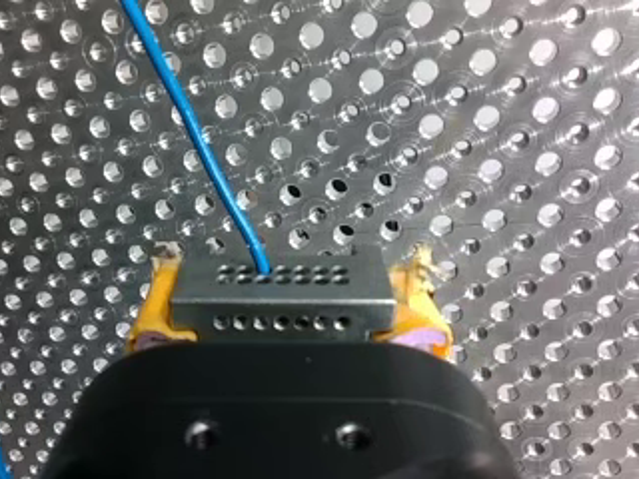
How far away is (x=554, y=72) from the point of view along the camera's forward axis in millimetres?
216

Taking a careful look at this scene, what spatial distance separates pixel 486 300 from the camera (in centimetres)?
25.2

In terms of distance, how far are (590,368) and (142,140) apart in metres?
0.21

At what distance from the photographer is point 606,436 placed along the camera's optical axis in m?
0.26

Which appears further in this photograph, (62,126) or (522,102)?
(62,126)

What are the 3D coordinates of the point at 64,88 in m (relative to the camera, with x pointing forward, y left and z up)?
(0.254, 0.110, 0.065)

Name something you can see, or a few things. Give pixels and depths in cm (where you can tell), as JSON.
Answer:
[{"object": "blue cable", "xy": [200, 140]}, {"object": "connector", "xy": [278, 290], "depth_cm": 11.4}, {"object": "table", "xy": [506, 150], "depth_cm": 22.9}]

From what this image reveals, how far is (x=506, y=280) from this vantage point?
24.7cm

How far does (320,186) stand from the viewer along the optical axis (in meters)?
0.25

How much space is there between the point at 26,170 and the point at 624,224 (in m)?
0.25

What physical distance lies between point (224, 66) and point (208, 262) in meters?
0.14

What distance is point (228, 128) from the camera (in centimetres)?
24.7

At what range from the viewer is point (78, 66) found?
0.25m

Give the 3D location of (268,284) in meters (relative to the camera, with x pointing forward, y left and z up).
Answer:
(0.116, 0.010, -0.009)

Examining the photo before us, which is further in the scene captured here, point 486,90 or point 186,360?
point 486,90

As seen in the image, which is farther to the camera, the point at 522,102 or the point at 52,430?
the point at 52,430

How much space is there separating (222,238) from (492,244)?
0.11m

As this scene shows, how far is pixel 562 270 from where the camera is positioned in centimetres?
24.1
